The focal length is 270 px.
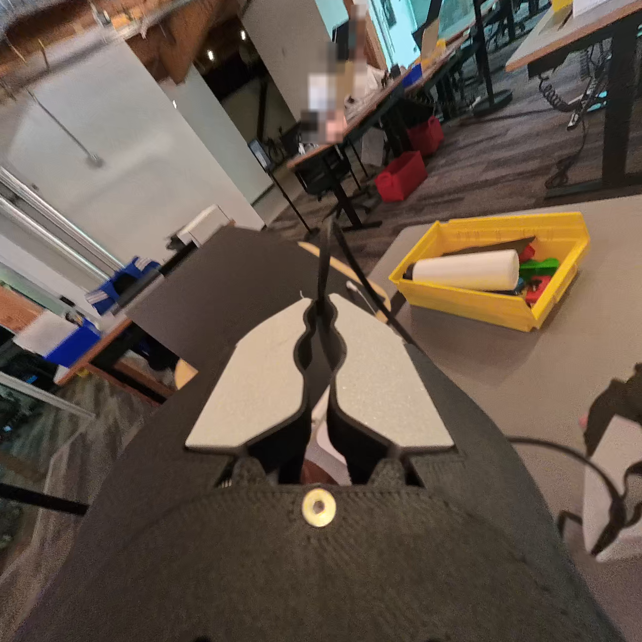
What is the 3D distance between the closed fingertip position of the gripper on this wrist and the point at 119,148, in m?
4.905

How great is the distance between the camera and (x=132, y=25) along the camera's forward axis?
3.313 m

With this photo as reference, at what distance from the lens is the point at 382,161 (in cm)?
339.4

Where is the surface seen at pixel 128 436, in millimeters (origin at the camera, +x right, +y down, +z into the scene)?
(-1830, 1093, 2557)

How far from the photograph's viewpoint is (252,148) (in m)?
2.818

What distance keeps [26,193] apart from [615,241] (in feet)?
15.496

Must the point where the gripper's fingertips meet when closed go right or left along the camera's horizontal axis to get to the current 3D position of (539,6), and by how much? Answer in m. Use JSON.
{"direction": "right", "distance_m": 3.884}

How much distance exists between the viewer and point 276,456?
7.0cm

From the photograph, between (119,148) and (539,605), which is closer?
(539,605)

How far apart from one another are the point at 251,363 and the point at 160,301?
20.47 inches

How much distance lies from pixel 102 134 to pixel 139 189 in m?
0.678

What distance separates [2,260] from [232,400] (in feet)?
13.449

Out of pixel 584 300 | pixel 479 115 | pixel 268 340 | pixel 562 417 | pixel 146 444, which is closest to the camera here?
pixel 146 444

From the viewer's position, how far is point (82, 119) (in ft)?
10.877

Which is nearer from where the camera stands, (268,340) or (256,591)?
(256,591)

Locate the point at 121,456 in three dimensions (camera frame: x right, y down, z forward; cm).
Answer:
(-4.6, 3.1, 6.2)

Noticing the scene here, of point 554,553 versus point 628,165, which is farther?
point 628,165

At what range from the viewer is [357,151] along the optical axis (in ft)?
12.875

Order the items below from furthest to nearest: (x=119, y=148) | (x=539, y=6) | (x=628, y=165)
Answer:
(x=539, y=6) > (x=119, y=148) > (x=628, y=165)

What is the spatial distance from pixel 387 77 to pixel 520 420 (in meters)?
3.221

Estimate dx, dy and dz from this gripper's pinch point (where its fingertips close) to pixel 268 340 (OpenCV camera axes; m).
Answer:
(-0.019, 0.018, -0.047)

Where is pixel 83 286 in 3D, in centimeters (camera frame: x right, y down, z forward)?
(-305.7, -44.2, 347.1)

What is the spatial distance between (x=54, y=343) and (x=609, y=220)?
1957 millimetres

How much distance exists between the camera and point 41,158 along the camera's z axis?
10.322 feet

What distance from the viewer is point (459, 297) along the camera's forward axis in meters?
0.520

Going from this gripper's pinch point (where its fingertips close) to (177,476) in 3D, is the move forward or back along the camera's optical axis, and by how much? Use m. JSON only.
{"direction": "back", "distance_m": 0.085}

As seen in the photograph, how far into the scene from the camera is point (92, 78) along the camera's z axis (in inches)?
130.40
